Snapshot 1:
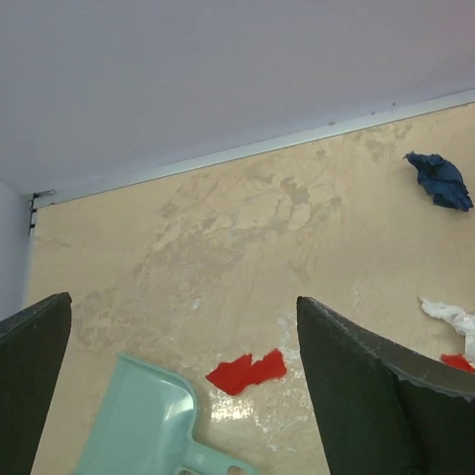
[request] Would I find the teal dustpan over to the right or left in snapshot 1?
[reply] Left
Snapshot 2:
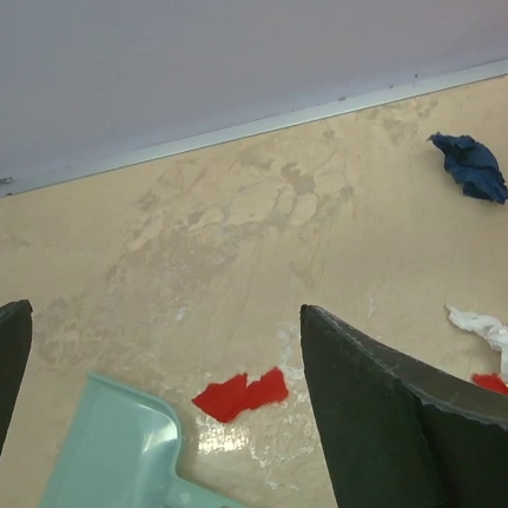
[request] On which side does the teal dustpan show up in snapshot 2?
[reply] Left
